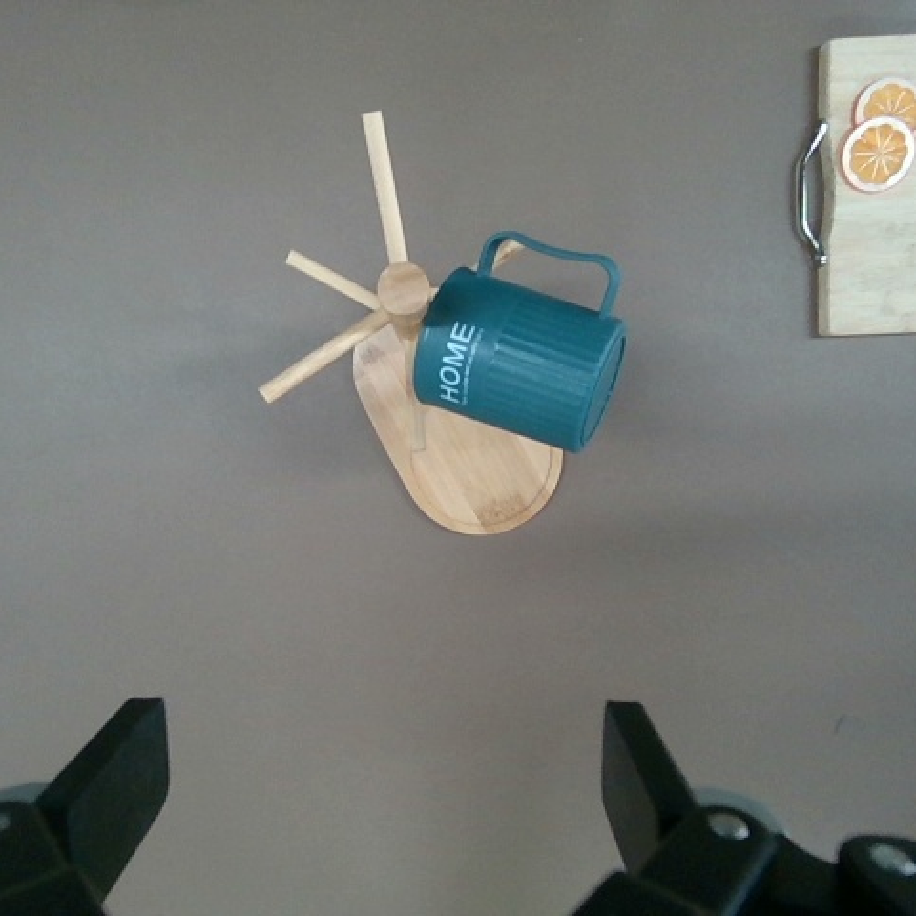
[INFO] the teal ribbed cup vertical displacement from TCP boresight, wrist camera (inches; count down as positive): -3.9
[INFO] the teal ribbed cup distance from lens (inches): 14.9
[INFO] the teal ribbed cup left/right of gripper: right
